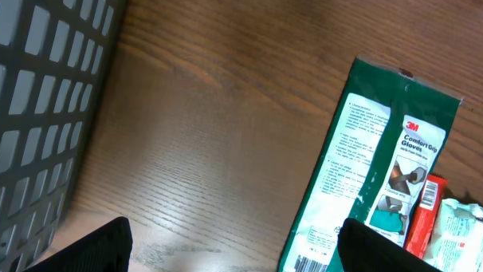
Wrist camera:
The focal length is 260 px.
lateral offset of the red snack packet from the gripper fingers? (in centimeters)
Right: 22.9 centimeters.
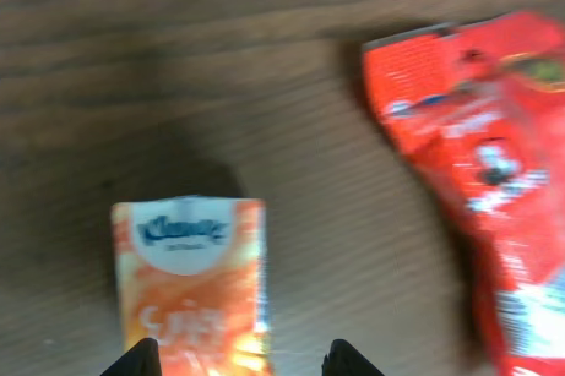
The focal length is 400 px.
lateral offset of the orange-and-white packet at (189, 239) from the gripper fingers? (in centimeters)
Left: 1.6 centimeters.
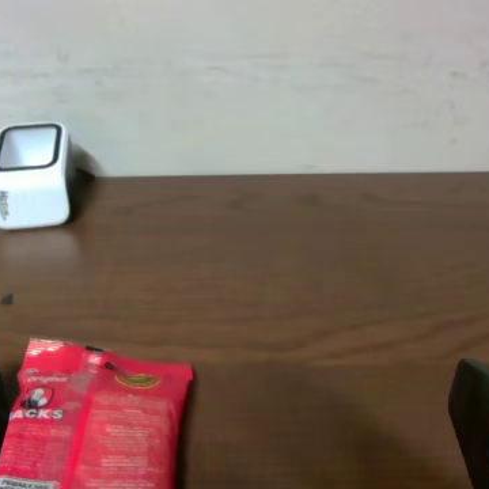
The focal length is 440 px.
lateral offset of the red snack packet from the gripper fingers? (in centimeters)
Left: 6.9 centimeters.
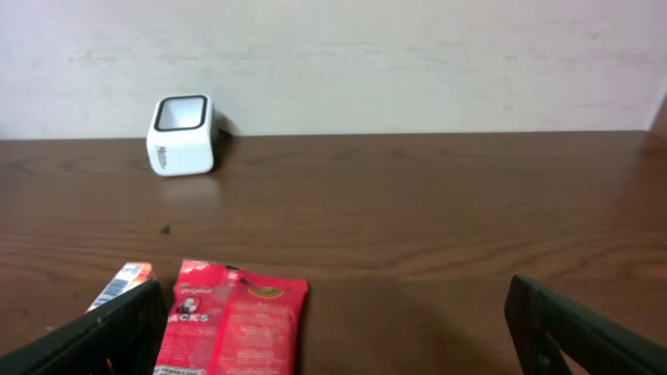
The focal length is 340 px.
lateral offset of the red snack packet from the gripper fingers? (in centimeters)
Left: 6.9 centimeters.
